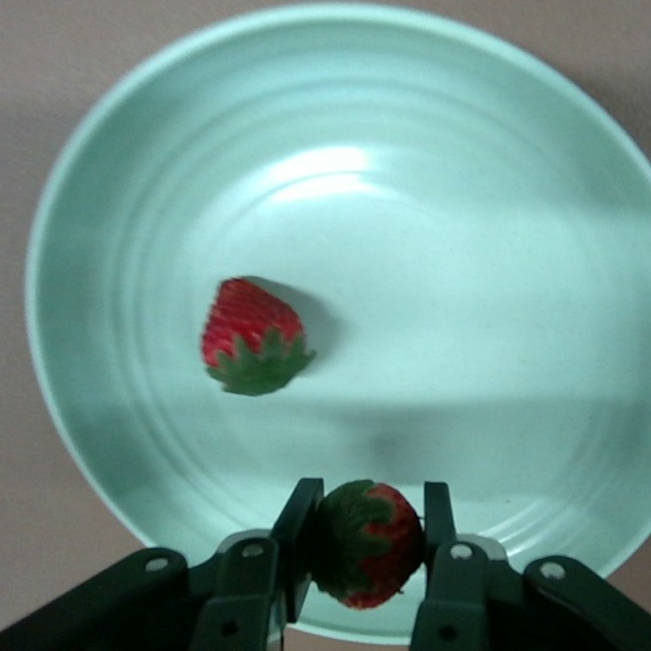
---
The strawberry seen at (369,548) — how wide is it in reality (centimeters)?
2.9 centimetres

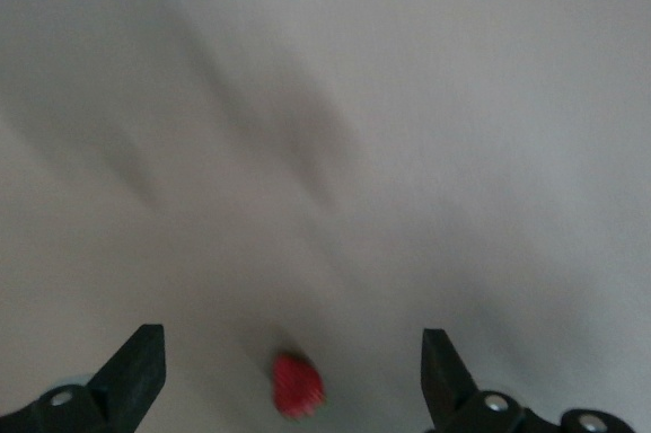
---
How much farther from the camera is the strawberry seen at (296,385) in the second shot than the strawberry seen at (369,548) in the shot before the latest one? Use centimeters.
13.1 centimetres

